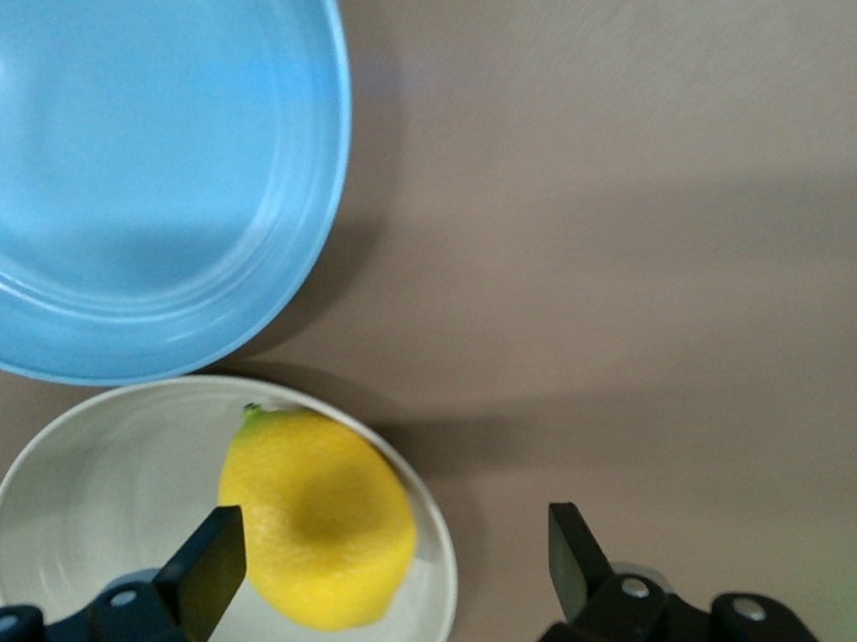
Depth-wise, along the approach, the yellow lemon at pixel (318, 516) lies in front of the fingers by 12 millimetres.
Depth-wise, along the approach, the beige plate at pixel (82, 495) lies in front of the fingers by 59 millimetres.
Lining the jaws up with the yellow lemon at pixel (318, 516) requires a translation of 28 millimetres to the left and 8 millimetres down.
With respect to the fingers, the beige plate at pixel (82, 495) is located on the left.
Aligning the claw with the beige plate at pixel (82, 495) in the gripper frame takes 141 millimetres to the left and 22 millimetres down.
